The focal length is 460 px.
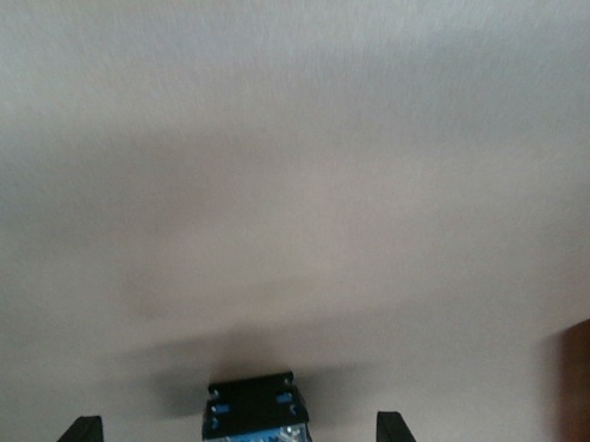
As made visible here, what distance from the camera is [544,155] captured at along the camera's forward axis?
6.25 inches

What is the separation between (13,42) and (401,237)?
0.129 meters

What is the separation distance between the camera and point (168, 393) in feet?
0.536

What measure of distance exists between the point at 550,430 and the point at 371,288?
114mm

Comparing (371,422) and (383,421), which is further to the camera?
(371,422)

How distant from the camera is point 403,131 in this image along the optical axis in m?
0.148

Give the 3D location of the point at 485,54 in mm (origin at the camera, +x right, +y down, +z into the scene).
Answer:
(57, -50, 145)

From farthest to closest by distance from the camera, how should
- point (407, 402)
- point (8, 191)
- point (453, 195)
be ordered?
1. point (407, 402)
2. point (453, 195)
3. point (8, 191)

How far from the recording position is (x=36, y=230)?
0.452ft

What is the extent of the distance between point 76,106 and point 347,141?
0.080 m

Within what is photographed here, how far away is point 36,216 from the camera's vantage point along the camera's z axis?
13.6cm

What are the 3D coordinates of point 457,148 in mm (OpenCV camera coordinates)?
(52, -23, 153)

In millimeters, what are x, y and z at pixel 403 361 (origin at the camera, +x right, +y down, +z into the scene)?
(41, 54, 176)

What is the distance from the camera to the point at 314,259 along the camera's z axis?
156 millimetres

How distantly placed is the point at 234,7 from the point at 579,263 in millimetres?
150

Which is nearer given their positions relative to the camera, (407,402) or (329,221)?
(329,221)

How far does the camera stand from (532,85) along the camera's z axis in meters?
0.151

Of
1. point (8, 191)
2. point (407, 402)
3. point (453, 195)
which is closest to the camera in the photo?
point (8, 191)

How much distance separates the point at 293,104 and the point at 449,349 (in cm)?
11.0

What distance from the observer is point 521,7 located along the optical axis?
143mm

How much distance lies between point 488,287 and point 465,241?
0.022m

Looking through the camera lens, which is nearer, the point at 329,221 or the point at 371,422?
the point at 329,221

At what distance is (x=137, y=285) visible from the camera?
0.148m
